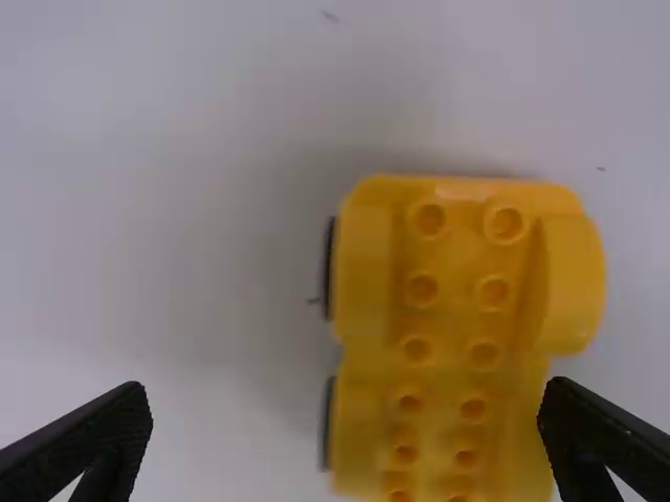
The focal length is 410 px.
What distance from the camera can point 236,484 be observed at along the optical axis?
146mm

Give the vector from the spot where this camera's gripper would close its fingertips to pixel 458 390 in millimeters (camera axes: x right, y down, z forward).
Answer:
(26, -2, 1)

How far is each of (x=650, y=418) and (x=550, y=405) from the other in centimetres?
6.0

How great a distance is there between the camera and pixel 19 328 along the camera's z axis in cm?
13.0

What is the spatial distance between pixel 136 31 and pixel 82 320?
0.284 feet

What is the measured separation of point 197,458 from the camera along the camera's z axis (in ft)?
0.47

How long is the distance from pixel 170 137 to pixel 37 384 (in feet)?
0.33

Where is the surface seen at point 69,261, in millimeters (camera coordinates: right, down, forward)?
(-82, 2, 121)

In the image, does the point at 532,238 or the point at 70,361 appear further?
the point at 70,361

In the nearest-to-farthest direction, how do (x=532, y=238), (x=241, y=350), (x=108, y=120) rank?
1. (x=532, y=238)
2. (x=108, y=120)
3. (x=241, y=350)

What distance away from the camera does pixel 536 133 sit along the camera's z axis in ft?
0.33

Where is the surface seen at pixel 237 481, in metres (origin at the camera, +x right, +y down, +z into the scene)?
(-0.038, 0.082, 0.146)

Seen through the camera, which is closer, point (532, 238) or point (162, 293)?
point (532, 238)

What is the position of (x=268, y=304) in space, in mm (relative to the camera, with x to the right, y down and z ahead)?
(-22, 15, 121)

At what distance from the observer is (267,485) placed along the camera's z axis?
145 mm

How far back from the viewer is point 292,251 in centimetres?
11.5

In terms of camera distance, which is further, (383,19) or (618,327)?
(618,327)

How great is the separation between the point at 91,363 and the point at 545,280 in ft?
0.45

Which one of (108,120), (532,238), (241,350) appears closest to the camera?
(532,238)

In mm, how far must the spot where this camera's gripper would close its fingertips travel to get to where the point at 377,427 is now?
11

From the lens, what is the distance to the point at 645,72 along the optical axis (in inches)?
3.67

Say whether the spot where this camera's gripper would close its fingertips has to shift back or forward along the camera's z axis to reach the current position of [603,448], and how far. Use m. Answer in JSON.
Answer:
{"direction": "back", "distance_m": 0.022}

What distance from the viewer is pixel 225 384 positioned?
132 mm

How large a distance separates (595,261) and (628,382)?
6.2 centimetres

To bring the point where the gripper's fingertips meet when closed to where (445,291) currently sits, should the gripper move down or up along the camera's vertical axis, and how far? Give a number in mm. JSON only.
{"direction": "up", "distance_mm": 26}

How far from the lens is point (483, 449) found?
0.10 meters

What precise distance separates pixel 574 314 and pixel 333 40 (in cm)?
8.1
